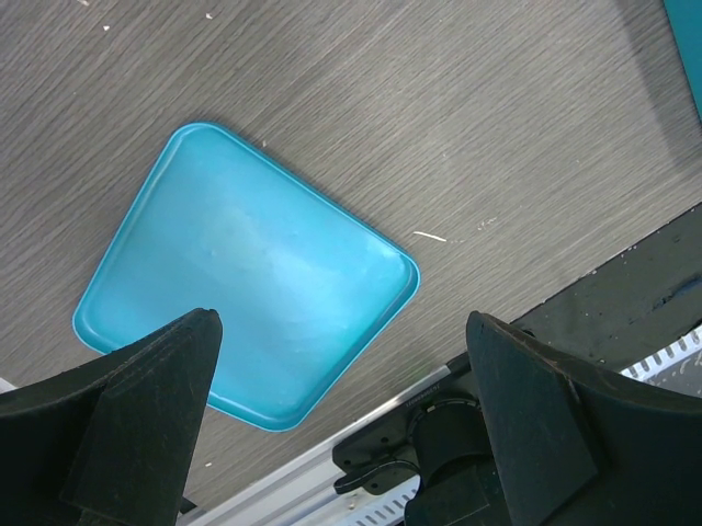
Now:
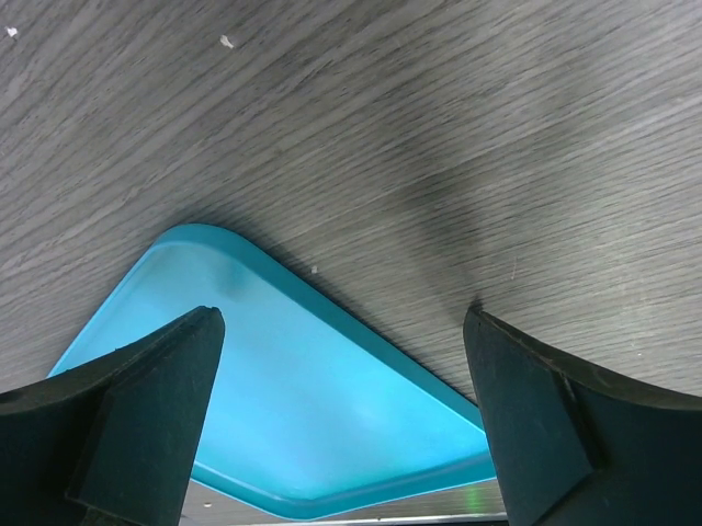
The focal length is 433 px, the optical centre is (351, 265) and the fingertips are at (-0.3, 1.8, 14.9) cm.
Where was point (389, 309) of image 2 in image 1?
[310, 163]
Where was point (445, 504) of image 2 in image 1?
[395, 374]
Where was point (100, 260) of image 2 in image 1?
[135, 169]
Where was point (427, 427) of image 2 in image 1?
[363, 265]
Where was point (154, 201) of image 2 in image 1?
[171, 115]
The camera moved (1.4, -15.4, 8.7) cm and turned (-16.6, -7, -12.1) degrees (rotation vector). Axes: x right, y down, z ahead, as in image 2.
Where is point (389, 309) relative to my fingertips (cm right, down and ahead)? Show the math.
Same point in image 1: (310, 163)
Lens distortion: small
With the camera's turn undone = (310, 163) rotated by (16.6, 7, 12.1) degrees = (401, 16)
Parallax in y = 16 − 309 = -293 px
Pixels from centre = 16 − 265 = -249 px
Depth = (focal length × move down − pixels from centre × move ahead) / parallax = (433 × (-15.4) − (-249) × 8.7) / (-293) = (-6668.2 − (-2166.3)) / (-293) = -4501.9 / (-293) = 15.4 cm
Right of the camera = (x − centre x) × depth / focal length = (389 − 351) × 15.4 / 433 = 1.4 cm
Down from the camera = (y − centre y) × depth / focal length = (309 − 265) × 15.4 / 433 = 1.6 cm
From the fingertips = (right, down, depth) − fingertips = (1.4, 1.6, 15.4) − (-0.3, 1.8, 14.9) = (1.7, -0.2, 0.5) cm
Would closing now pinch that exact spot? yes
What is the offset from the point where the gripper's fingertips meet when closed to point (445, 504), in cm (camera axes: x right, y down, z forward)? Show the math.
Same point in image 1: (395, 374)
Lens distortion: small
With the camera's turn undone = (395, 374) rotated by (16.6, 7, 12.1) degrees = (436, 260)
Parallax in y = 260 − 504 = -244 px
Pixels from centre = 260 − 265 = -5 px
Depth = (focal length × move down − pixels from centre × move ahead) / parallax = (433 × (-15.4) − (-5) × 8.7) / (-244) = (-6668.2 − (-43.5)) / (-244) = -6624.7 / (-244) = 27.2 cm
Right of the camera ≈ 6.0 cm
Down from the camera ≈ 15.2 cm
From the fingertips = (right, down, depth) − fingertips = (6.0, 15.2, 27.2) − (-0.3, 1.8, 14.9) = (6.3, 13.4, 12.3) cm
Would closing now pinch that exact spot? no
